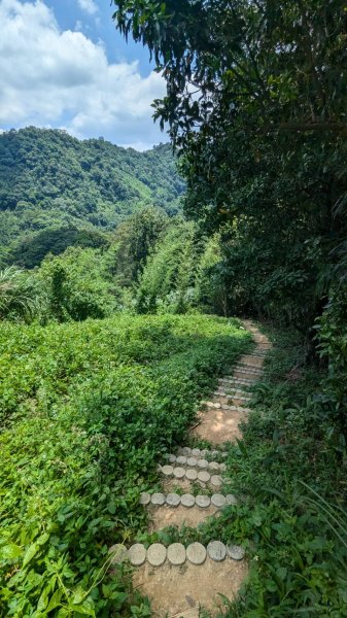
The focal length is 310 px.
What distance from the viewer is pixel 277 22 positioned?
7.72ft

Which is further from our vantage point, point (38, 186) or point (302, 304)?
point (38, 186)

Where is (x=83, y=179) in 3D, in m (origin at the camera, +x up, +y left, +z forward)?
(25.32, 17.55, 61.31)

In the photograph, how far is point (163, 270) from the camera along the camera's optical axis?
619 inches

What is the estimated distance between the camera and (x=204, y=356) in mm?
4973

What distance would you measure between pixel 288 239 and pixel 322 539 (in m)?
3.62

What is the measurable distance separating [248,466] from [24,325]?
15.1 feet

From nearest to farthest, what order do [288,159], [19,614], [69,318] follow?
[19,614] < [288,159] < [69,318]

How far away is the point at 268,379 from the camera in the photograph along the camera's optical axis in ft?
16.0

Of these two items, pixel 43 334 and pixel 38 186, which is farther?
pixel 38 186

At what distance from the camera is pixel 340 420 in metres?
2.35

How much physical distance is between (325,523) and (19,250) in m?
36.4

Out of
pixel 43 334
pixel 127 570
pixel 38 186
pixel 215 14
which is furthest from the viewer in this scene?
pixel 38 186

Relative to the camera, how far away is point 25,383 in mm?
3443

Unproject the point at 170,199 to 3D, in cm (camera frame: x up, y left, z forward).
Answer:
(2628, 74, 7500)

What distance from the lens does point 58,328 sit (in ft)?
18.8

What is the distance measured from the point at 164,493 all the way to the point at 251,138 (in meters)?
3.49

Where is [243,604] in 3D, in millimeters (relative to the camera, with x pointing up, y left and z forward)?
(-1499, -356, 1591)

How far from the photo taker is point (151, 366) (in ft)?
15.0

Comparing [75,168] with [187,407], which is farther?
[75,168]

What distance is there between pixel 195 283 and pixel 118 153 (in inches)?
2776

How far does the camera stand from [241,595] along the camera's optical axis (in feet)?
5.36

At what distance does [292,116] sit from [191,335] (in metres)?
4.54
